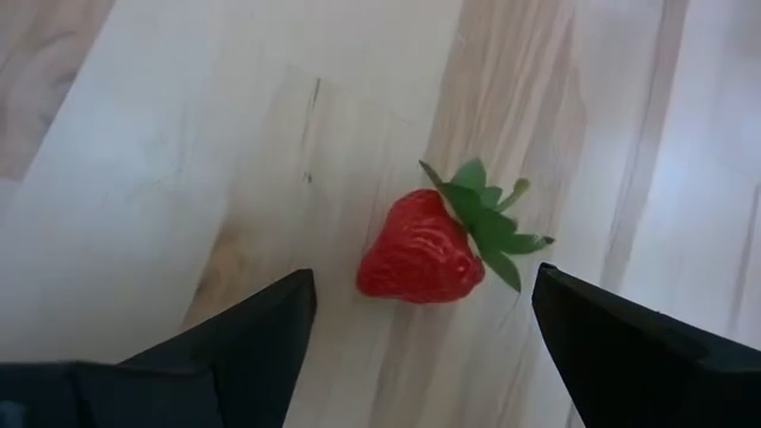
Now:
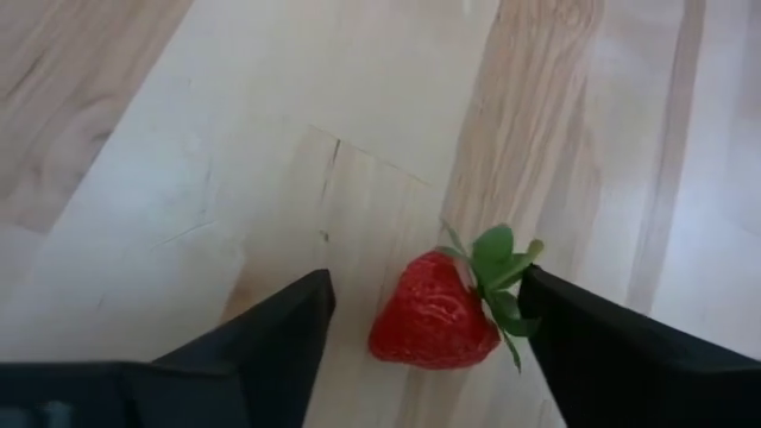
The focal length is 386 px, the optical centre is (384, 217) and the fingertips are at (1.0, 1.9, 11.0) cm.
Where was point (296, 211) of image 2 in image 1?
[278, 153]
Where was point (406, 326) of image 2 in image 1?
[393, 260]
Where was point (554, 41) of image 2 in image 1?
out of view
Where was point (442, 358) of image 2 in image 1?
[430, 291]
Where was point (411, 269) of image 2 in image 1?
[398, 206]
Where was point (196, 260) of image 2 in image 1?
[179, 207]
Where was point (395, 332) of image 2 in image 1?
[383, 266]
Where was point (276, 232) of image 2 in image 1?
[258, 175]
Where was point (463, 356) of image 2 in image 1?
[449, 289]
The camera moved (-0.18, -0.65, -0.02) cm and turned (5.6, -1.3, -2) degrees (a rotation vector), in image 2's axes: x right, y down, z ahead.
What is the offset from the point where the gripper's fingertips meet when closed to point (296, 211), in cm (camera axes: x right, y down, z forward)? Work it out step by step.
Same point in image 1: (278, 153)
Lens distortion: small
Corrected for the turn = (278, 153) rotated by (-5.6, 1.3, 2) degrees = (290, 188)
Disparity in y = 188 - 211 = -23 px
Pixels from centre = 188 - 217 = -29 px
Depth = (focal length × move down - pixels from centre × move ahead) / disparity = (386 × (-0.65) - (-29) × (-0.02)) / (-23) = (-250.9 - 0.58) / (-23) = -251.48 / (-23) = 10.9 cm
Right of the camera = (x - centre x) × depth / focal length = (296 - 384) × 10.9 / 386 = -2.5 cm
Down from the camera = (y - centre y) × depth / focal length = (211 - 217) × 10.9 / 386 = -0.2 cm
Offset = (right, down, depth) - fingertips = (-2.5, -0.2, 10.9) - (1.0, 1.9, 11.0) = (-3.5, -2.1, -0.1) cm
Would closing now pinch that exact spot? no
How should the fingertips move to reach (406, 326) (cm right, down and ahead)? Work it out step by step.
Same point in image 1: (393, 260)
Lens distortion: small
Corrected for the turn = (393, 260) rotated by (-5.6, 1.3, 2) degrees = (400, 299)
Disparity in y = 299 - 326 = -27 px
Pixels from centre = 299 - 217 = 82 px
Depth = (focal length × move down - pixels from centre × move ahead) / disparity = (386 × (-0.65) - 82 × (-0.02)) / (-27) = (-250.9 - (-1.64)) / (-27) = -249.26 / (-27) = 9.2 cm
Right of the camera = (x - centre x) × depth / focal length = (406 - 384) × 9.2 / 386 = 0.5 cm
Down from the camera = (y - centre y) × depth / focal length = (326 - 217) × 9.2 / 386 = 2.6 cm
Offset = (right, down, depth) - fingertips = (0.5, 2.6, 9.2) - (1.0, 1.9, 11.0) = (-0.5, 0.7, -1.8) cm
Would closing now pinch that exact spot? yes
